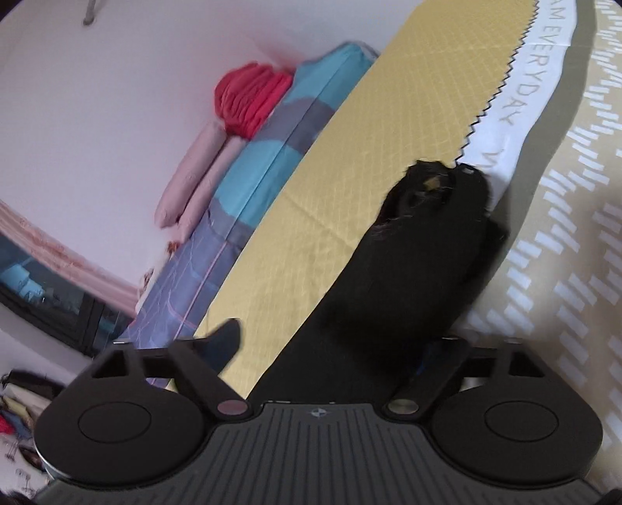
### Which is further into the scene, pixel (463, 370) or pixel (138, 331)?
Pixel (138, 331)

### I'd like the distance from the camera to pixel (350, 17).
23.4 inches

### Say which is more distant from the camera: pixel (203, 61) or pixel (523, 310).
Pixel (203, 61)

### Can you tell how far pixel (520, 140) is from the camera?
4.2 inches

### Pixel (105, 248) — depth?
51.6 inches

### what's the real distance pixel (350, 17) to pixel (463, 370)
33.6 inches

